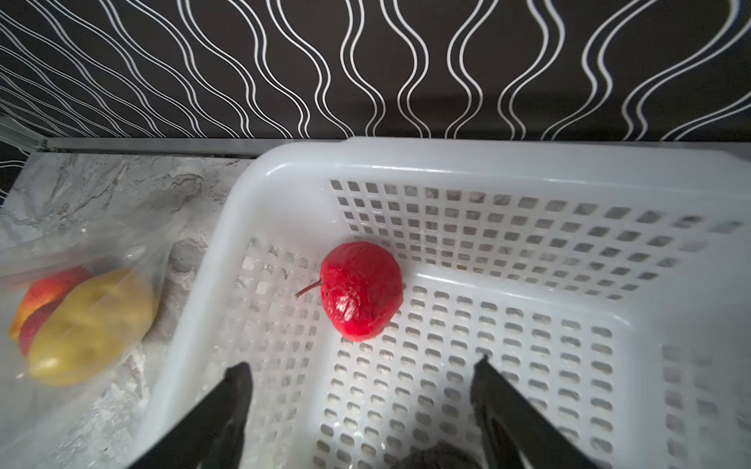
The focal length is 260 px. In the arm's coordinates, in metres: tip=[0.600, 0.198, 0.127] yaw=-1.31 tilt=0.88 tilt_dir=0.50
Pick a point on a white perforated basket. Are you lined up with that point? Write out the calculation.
White perforated basket: at (406, 158)
Where the gripper would land if it went straight down: (400, 357)
Error right in the image ≈ 0.022 m
Error up in the image ≈ 0.084 m
Image right, in the arm's axes = (cos(yaw), sin(yaw)) = (cos(-1.31), sin(-1.31)) = (0.258, -0.966)
Image up, in the arm's axes = (-sin(yaw), cos(yaw)) = (0.966, 0.258)
Move = error right * image right + error up * image up = 0.022 * (0.258, -0.966) + 0.084 * (0.966, 0.258) = (0.087, 0.000) m
New position = tip + move = (0.600, 0.198) + (0.087, 0.000) = (0.687, 0.198) m
Distance to move = sqrt(0.087^2 + 0.000^2) = 0.087 m
Lined up (within 0.02 m)? 0.087 >= 0.02, so no
